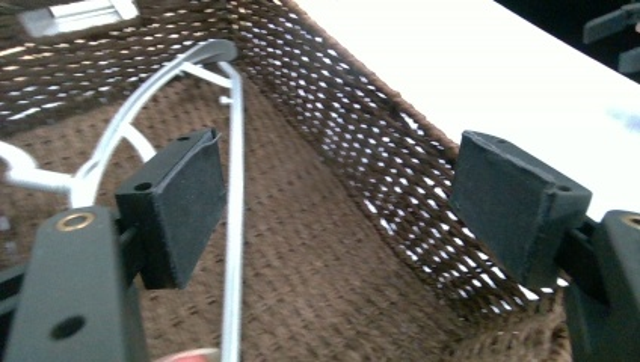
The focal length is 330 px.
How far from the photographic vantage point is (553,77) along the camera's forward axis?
0.503 m

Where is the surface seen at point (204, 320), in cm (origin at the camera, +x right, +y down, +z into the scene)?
(-7.7, 9.4, 21.9)

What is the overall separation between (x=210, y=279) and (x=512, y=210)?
20.8 cm

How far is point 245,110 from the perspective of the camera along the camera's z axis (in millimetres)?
337

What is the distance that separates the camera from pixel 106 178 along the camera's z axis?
26.8 centimetres

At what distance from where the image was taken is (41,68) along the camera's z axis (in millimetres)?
271

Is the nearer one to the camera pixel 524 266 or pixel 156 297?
pixel 524 266

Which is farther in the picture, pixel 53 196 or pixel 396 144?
pixel 53 196

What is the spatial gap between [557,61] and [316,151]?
0.482 metres

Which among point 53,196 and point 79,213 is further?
point 53,196

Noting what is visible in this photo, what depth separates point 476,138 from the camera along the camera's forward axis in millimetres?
98

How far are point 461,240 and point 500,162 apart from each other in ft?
0.468

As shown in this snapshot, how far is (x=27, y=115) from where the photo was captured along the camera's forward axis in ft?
0.943

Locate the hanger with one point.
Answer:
(234, 227)

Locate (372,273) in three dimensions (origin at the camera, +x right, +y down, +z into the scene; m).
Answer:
(0.042, 0.074, 0.258)

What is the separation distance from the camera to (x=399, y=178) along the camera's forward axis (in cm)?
24.0

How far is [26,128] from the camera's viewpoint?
0.926ft

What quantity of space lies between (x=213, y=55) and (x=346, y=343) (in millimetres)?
309
